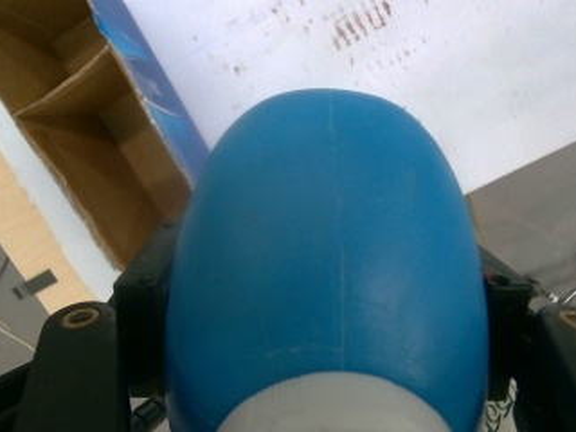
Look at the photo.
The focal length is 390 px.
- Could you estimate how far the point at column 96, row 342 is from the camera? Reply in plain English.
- Its depth is about 0.2ft.
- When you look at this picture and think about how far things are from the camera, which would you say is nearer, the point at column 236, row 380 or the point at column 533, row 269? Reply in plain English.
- The point at column 236, row 380.
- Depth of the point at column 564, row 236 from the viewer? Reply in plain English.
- I'd say 4.0ft.
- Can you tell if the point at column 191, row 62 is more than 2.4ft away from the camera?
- no
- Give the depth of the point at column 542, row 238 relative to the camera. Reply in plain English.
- Maybe 4.0ft.
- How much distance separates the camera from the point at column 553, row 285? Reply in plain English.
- 4.2ft.
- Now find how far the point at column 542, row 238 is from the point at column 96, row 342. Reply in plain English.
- 4.7ft
